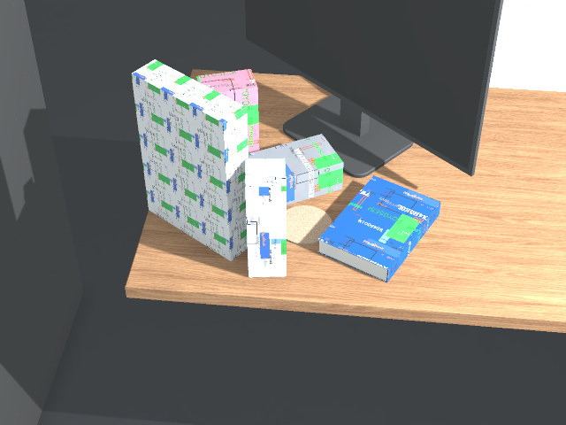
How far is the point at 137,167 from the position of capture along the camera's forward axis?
9.935ft

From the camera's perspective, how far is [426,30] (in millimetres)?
1626

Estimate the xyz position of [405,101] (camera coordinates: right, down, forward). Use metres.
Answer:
(0.217, -0.197, 1.749)

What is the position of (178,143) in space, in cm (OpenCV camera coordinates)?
(-16.9, -11.1, 159.2)

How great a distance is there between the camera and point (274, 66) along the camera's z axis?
342.7 cm

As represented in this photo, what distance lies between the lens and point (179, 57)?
11.395 ft

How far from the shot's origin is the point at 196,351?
8.185ft

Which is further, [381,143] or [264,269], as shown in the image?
[381,143]

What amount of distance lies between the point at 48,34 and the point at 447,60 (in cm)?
229.1

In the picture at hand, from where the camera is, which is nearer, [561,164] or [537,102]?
[561,164]

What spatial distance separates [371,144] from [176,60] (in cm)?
170.2

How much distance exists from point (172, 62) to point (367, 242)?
1.94m

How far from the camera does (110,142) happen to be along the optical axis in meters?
3.12

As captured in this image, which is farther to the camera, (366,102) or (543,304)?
(366,102)

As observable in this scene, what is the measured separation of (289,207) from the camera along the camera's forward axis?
1779 millimetres

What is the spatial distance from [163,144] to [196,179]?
0.267ft

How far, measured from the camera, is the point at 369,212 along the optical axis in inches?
67.84
